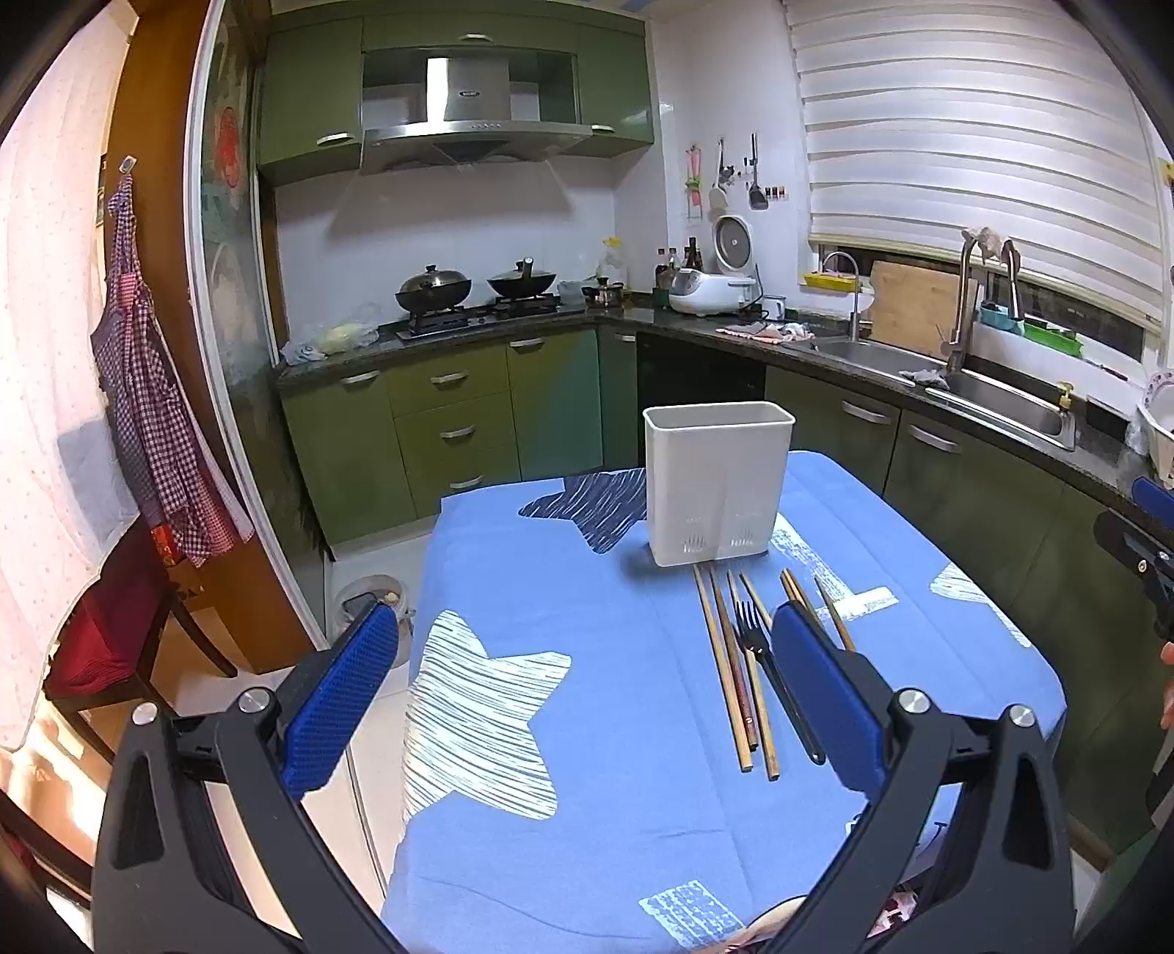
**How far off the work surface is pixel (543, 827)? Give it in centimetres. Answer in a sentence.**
It's 0.0 cm up.

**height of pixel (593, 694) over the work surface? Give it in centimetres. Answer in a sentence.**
It's 0.0 cm up.

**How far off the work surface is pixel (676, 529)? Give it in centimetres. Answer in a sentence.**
It's 4.9 cm up.

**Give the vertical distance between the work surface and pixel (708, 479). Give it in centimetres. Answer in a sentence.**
Its height is 10.5 cm.

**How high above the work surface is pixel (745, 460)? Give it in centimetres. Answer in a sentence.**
Its height is 12.1 cm.

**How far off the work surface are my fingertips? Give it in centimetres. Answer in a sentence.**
The drop is 21.8 cm.

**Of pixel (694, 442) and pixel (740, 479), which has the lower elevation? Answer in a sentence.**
Pixel (740, 479) is lower.

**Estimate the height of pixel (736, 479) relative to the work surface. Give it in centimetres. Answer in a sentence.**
It's 10.2 cm up.

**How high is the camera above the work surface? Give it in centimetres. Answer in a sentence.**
The camera is at 31.0 cm.

